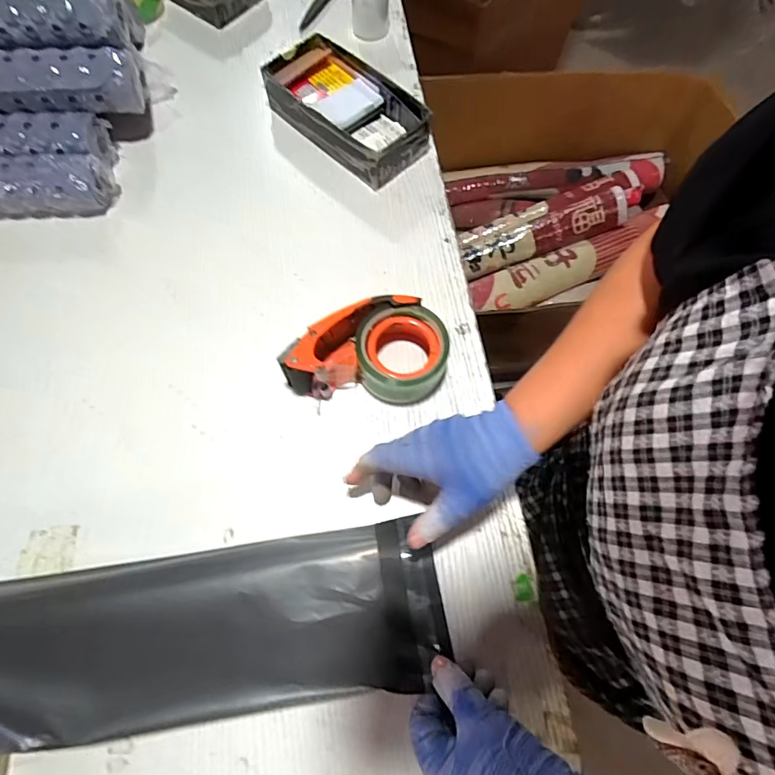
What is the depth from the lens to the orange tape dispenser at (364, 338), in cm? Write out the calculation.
Edges: (277, 358), (446, 373)
Physical size across the view ~ 17.6 cm
Size in the image = sqrt((446 - 277)**2 + (373 - 358)**2) = 170 px
Focal length ~ 460 px
Depth = focal length * physical size / size in the image = 460 * 17.6 / 170 = 47.6 cm
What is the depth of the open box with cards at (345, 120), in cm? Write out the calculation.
Edges: (276, 55), (415, 162)
Physical size across the view ~ 23.0 cm
Size in the image = sqrt((415 - 276)**2 + (162 - 55)**2) = 175 px
Depth = focal length * physical size / size in the image = 460 * 23.0 / 175 = 60.5 cm
